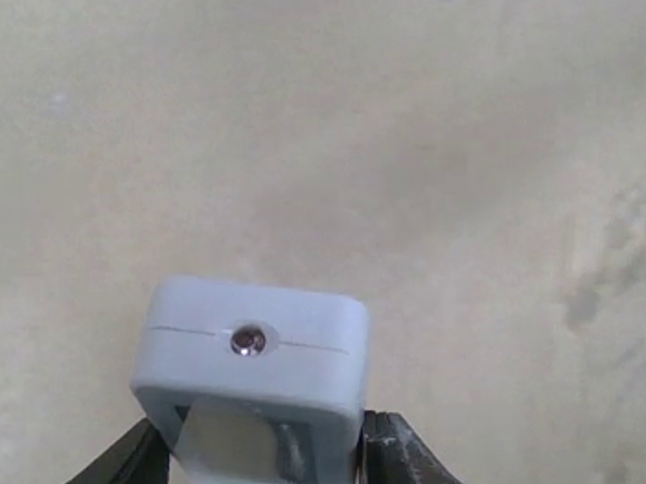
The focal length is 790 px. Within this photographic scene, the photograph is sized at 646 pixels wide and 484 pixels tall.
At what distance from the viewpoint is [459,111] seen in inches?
9.90

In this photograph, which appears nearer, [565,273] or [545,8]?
[545,8]

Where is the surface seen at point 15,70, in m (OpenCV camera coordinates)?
(-0.077, -0.043, 0.201)

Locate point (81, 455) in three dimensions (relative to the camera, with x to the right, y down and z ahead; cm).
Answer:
(-7.1, 6.3, 22.9)

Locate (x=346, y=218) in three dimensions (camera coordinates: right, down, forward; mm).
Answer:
(7, -7, 245)

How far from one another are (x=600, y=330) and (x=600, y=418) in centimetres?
3.8

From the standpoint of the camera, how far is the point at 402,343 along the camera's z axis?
0.862ft

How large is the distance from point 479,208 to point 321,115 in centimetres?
6.5

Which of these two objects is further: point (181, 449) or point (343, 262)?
point (343, 262)

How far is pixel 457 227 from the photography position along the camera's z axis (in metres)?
0.26

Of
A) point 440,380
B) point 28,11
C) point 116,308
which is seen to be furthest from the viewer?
point 440,380

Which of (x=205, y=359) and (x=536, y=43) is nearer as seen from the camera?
(x=205, y=359)

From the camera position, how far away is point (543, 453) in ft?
0.98

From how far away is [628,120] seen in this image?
27.8 cm

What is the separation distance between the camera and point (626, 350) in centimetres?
30.3

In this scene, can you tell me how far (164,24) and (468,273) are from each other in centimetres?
12.5

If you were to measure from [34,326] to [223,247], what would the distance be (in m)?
0.06

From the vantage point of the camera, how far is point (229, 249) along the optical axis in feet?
0.76

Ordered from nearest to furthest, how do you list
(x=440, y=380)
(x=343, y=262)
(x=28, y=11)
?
(x=28, y=11)
(x=343, y=262)
(x=440, y=380)

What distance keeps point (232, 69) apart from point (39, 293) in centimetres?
8.1

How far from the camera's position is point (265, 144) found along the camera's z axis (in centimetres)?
23.0

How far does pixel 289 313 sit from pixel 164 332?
0.02 m

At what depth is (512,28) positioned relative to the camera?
25.2 centimetres
